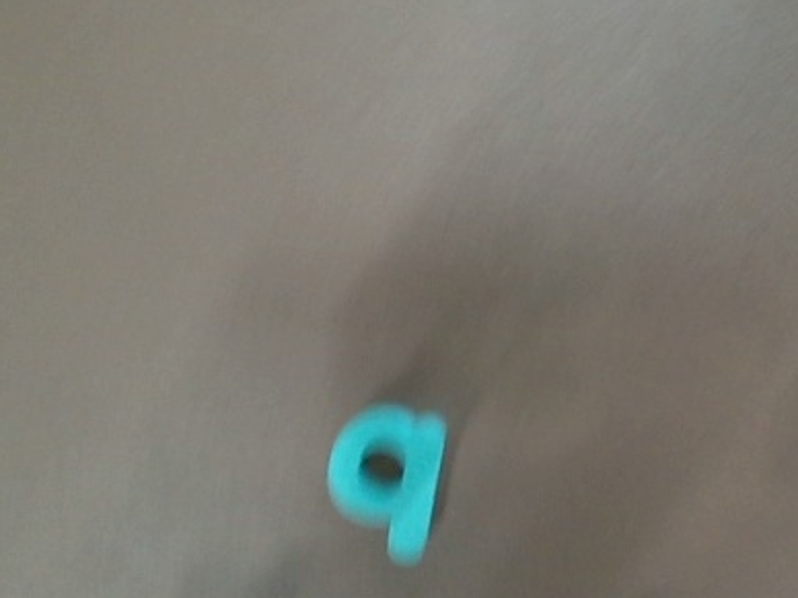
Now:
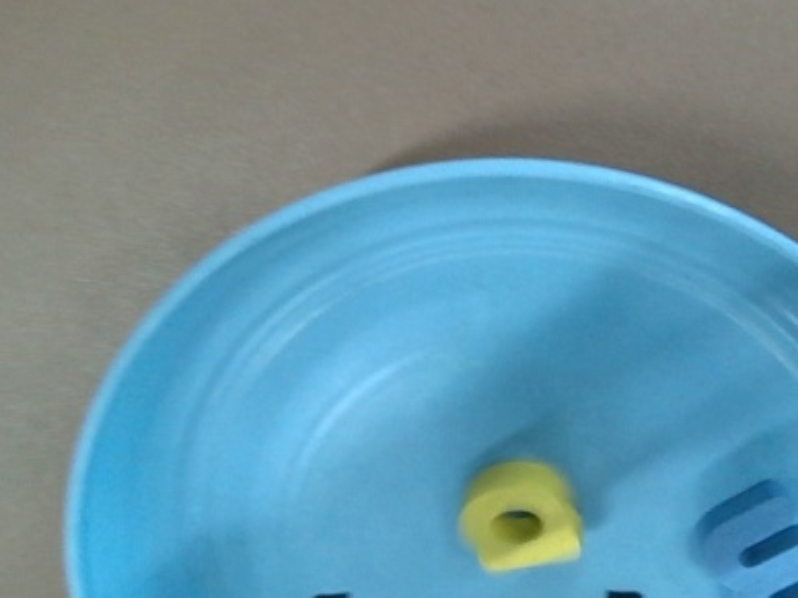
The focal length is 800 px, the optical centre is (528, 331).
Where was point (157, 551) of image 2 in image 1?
out of view
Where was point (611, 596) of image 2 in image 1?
on the gripper
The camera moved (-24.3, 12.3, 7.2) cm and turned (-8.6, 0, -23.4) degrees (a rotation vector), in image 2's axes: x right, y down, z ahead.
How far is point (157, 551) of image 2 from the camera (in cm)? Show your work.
Same point in image 1: out of view, so can't triangulate
Estimated depth ≈ 18.0 cm
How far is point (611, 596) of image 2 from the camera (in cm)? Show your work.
Same point in image 1: it moves with the camera, so can't triangulate
Estimated depth ≈ 15.4 cm
